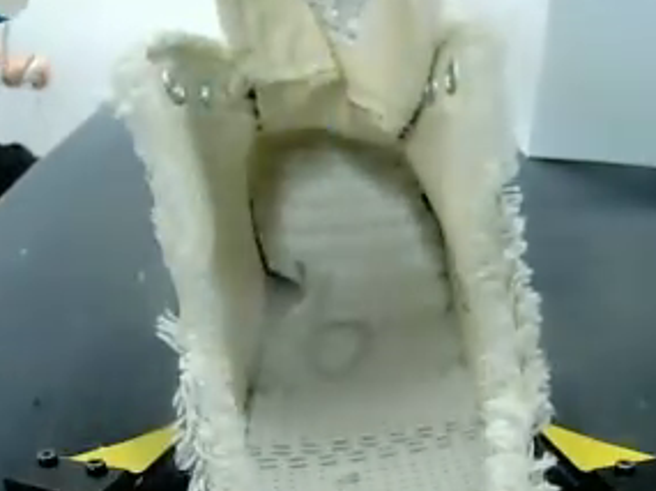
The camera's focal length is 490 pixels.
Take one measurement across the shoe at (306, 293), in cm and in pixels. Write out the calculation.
True span ≈ 7.0 cm
Edge pixels: (178, 314), (524, 258)
Span in pixels = sqrt((524 - 178)^2 + (314 - 258)^2) = 351 px
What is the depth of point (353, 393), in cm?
12.2
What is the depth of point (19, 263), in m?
0.194
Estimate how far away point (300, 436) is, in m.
0.109
